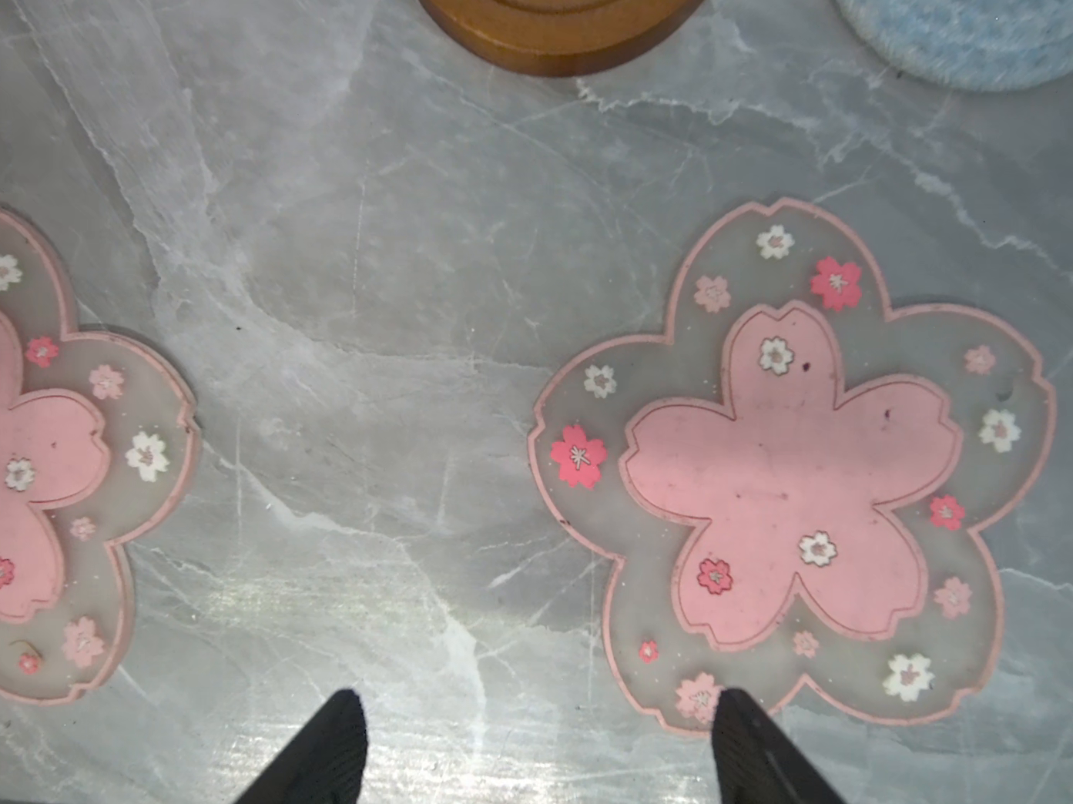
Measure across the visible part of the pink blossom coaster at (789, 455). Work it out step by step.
Physical size ≈ 13.9 cm
Opposite edges: (535, 414), (983, 528)
Size in pixels = √((983 − 535)² + (528 − 414)²) = 462 px
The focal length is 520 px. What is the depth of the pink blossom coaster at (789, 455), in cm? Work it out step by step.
Distance = focal length × physical size ÷ size in pixels = 520 × 13.9 ÷ 462 = 15.6 cm
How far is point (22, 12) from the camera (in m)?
0.169
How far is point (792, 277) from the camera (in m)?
0.158
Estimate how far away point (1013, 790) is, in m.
0.160
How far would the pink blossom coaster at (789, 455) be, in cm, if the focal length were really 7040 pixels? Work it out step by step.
Distance = focal length × physical size ÷ size in pixels = 7040 × 13.9 ÷ 462 = 211.8 cm
